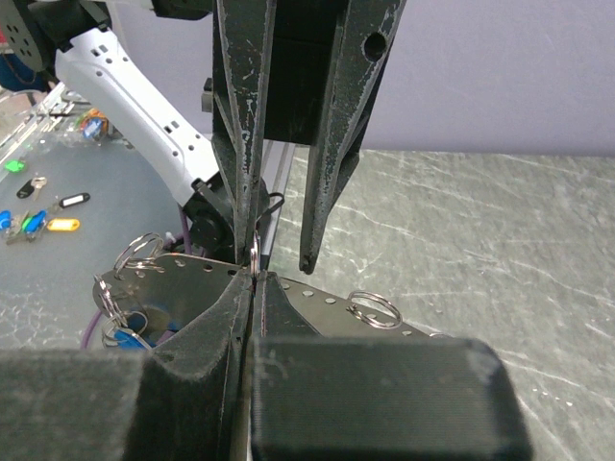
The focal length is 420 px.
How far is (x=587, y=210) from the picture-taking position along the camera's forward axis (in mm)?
599

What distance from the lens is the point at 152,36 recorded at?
0.635m

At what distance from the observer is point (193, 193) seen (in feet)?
1.386

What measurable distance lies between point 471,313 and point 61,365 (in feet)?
1.675

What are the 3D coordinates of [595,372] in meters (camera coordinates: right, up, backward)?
(0.290, -0.143, -0.442)

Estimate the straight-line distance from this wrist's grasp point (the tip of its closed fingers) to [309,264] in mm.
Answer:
19

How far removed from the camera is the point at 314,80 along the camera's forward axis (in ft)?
0.589

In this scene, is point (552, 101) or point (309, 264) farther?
point (552, 101)

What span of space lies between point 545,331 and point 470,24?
0.408 m

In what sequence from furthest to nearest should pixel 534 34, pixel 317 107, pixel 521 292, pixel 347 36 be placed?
pixel 534 34
pixel 521 292
pixel 317 107
pixel 347 36

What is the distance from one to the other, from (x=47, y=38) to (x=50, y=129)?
48.0 cm

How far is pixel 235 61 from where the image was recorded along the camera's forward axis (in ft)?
0.466

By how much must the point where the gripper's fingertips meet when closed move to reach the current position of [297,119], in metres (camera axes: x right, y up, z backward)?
(0.012, 0.070, -0.046)

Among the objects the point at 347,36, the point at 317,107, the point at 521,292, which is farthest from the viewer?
the point at 521,292

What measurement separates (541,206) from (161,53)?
0.618 m

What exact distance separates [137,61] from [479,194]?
579 millimetres

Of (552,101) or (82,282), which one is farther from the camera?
(552,101)

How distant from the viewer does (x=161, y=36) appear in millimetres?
632

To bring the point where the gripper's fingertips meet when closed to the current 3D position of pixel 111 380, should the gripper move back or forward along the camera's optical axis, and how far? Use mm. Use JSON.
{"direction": "back", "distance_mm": 117}

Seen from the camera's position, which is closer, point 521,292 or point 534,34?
point 521,292

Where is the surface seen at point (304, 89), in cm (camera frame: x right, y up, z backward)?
(-0.2, 6.2, -18.4)

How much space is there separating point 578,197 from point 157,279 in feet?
2.107

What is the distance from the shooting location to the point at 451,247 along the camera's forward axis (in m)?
0.561

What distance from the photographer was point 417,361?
0.034m

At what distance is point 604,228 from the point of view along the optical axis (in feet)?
1.893

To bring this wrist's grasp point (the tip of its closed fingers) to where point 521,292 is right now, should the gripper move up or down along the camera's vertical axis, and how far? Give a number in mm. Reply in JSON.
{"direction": "down", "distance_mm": 55}

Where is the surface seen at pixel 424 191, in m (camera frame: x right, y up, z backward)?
(0.172, 0.058, -0.636)
